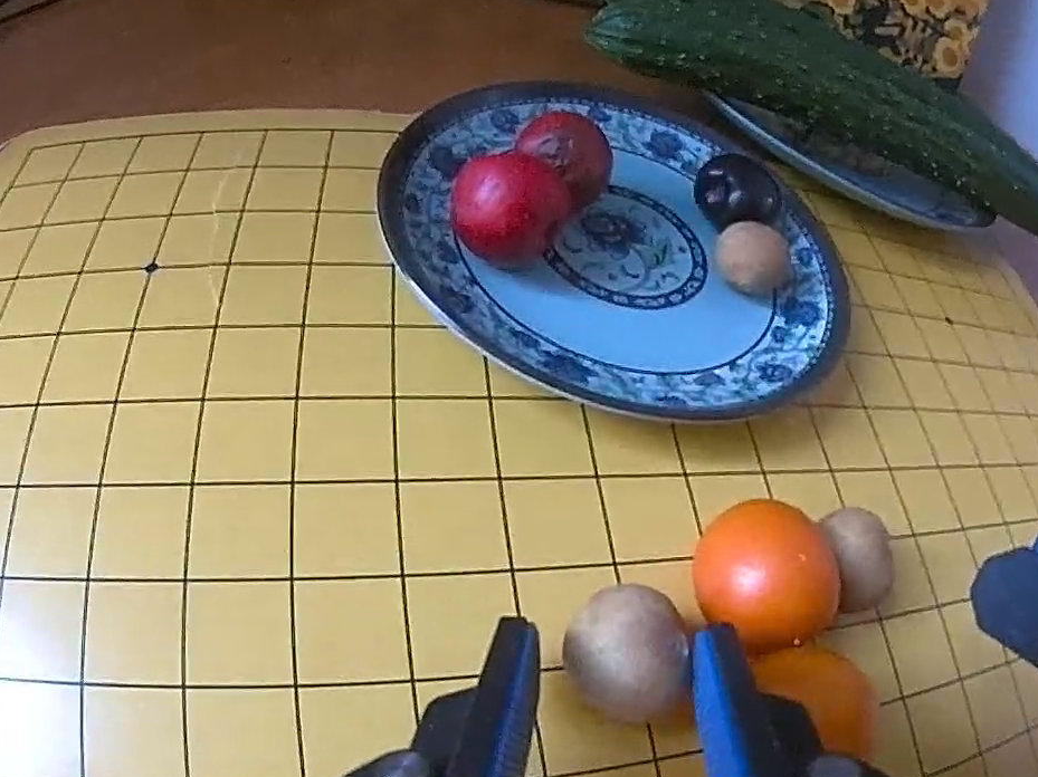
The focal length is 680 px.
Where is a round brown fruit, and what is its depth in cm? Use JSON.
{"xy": [626, 656], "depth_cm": 11.8}
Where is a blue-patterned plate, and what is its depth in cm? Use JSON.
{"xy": [626, 318], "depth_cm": 18.7}
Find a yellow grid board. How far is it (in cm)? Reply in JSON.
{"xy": [216, 510], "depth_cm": 12.9}
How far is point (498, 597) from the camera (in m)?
0.141
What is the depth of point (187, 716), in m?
0.107
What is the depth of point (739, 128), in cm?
27.6
